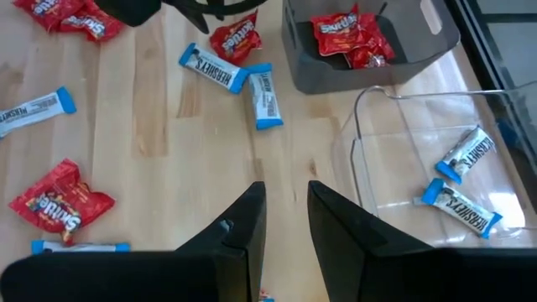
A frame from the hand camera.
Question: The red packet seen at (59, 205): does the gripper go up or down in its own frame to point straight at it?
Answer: You'd move down.

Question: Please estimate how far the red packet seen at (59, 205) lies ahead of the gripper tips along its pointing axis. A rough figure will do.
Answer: Looks like 6 inches.

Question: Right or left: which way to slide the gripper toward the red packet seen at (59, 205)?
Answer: Left.

